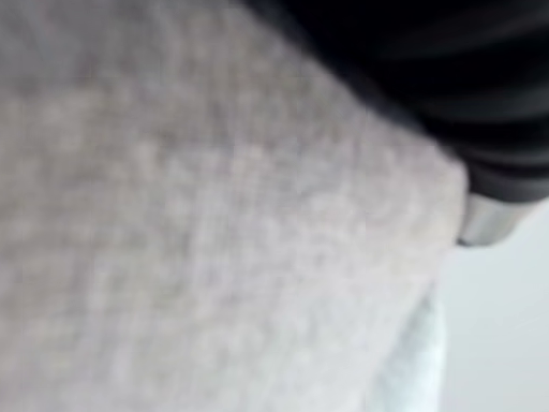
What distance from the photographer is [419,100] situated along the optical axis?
0.055 m

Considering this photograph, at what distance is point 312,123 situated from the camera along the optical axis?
0.057m

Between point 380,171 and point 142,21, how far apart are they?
0.152 ft

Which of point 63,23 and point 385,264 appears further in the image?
point 385,264

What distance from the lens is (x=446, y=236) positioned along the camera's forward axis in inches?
3.11

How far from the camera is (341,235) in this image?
2.42 inches

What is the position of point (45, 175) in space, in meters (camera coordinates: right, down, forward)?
(-0.028, -0.004, 0.043)

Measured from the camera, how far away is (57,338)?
4.4cm

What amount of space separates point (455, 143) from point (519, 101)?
0.014 meters

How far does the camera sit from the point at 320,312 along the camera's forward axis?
0.210ft

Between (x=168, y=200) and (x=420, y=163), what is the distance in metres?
0.052

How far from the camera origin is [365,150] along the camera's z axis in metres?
0.062

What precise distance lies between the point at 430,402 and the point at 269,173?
0.281ft

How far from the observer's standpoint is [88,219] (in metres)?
0.045

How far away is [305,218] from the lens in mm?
57

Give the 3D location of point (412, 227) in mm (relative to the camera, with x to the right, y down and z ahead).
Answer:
(32, 5, 72)

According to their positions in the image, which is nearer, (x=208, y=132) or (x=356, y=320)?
(x=208, y=132)

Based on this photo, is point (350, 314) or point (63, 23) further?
point (350, 314)

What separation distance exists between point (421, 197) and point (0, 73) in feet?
0.238

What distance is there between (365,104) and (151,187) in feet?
0.133

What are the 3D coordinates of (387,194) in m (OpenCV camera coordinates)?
(0.024, -0.002, 0.066)
